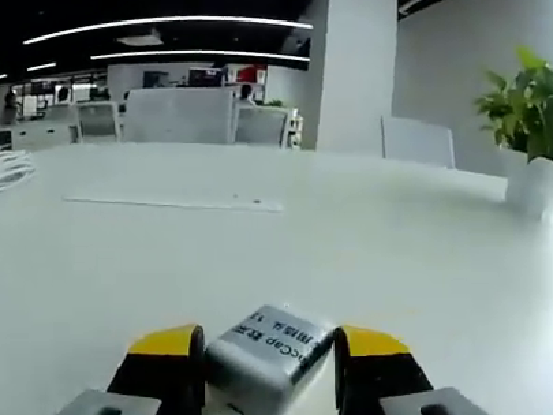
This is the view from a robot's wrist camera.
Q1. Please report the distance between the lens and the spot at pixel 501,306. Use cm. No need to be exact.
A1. Roughly 17 cm.

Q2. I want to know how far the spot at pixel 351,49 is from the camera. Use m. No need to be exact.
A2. Roughly 2.26 m.

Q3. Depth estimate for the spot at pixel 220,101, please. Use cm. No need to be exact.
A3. Roughly 109 cm.

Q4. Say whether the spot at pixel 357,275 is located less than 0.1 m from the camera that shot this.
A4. No.

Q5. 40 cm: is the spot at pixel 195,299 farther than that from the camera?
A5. No.

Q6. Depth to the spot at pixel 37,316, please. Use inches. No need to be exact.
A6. Roughly 5 in.

